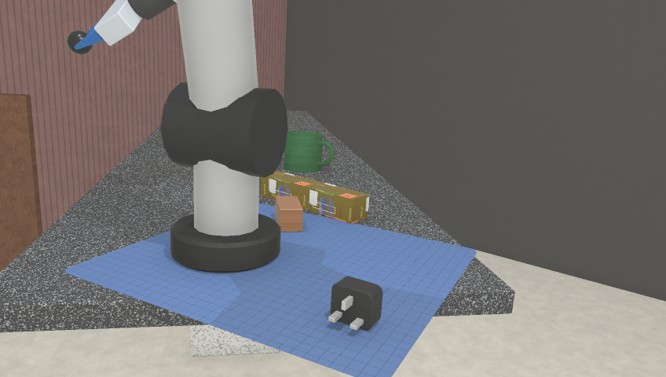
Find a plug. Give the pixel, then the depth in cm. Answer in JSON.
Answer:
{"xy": [356, 303], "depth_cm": 45.5}

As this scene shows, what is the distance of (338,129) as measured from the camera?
12.632 feet

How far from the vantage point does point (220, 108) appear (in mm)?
531

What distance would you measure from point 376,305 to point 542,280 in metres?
2.776

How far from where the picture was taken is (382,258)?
2.066ft

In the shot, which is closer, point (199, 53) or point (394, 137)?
point (199, 53)

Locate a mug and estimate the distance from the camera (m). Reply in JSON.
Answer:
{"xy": [305, 151], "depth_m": 1.061}

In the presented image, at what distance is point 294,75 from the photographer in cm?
401.1

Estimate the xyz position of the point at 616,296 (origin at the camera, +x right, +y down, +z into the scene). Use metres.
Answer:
(1.560, 0.593, 2.773)

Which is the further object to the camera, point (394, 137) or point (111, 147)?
point (394, 137)

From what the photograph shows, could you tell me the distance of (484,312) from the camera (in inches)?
22.09

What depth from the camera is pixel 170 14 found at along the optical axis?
312.7 cm

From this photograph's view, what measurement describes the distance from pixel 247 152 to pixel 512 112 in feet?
9.283

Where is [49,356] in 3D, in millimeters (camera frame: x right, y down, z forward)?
(-1089, 646, 1936)

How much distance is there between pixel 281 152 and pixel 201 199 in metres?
0.108

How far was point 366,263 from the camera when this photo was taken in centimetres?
60.9

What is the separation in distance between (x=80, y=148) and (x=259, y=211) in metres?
2.442

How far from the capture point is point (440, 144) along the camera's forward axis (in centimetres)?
337.6

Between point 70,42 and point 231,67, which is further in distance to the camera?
point 70,42
